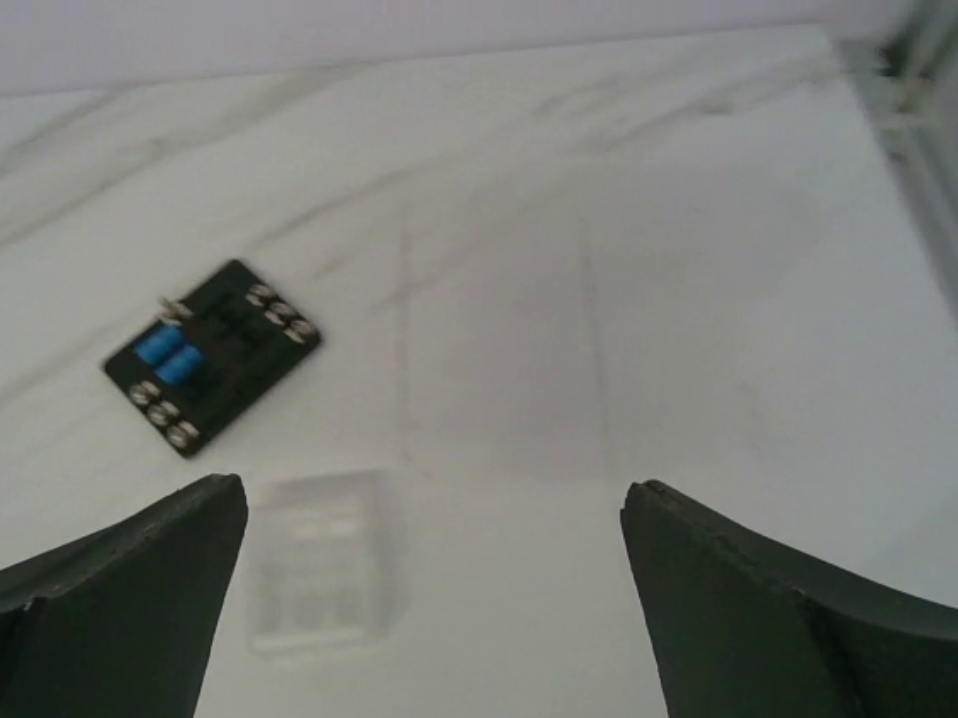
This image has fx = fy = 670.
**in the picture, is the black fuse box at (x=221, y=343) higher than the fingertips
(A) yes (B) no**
(A)

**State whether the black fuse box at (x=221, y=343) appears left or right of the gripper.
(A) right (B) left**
(B)

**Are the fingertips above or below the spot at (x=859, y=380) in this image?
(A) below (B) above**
(A)

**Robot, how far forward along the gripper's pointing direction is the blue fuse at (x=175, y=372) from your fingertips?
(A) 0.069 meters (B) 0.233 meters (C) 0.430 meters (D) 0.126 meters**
(D)

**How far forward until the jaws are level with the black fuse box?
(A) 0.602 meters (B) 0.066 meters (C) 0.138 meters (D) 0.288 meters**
(C)

